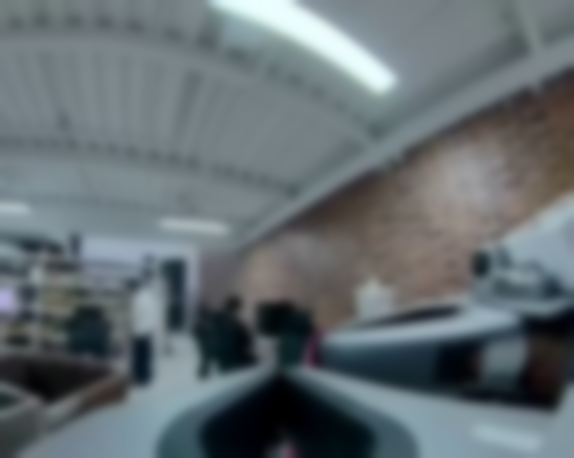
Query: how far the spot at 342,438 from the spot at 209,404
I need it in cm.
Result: 5.1cm
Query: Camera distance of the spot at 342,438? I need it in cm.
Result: 5.7cm
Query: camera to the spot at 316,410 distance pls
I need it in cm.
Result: 7.1cm
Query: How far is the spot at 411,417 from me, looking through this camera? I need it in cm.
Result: 5.0cm
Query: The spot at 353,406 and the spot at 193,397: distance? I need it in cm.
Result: 6.2cm
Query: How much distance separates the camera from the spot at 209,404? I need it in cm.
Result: 6.2cm
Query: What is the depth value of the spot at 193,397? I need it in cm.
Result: 6.6cm
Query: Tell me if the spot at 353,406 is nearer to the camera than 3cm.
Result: Nope
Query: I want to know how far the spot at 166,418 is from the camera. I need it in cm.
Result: 5.0cm
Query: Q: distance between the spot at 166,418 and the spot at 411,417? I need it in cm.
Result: 8.2cm
